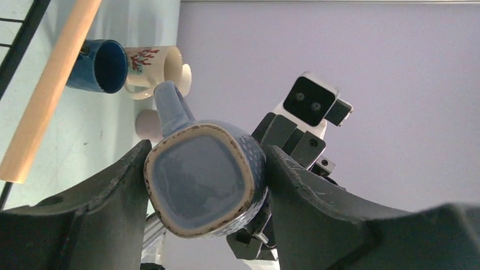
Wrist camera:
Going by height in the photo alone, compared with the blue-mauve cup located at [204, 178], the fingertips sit higher.
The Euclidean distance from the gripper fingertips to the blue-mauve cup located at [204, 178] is 39mm.
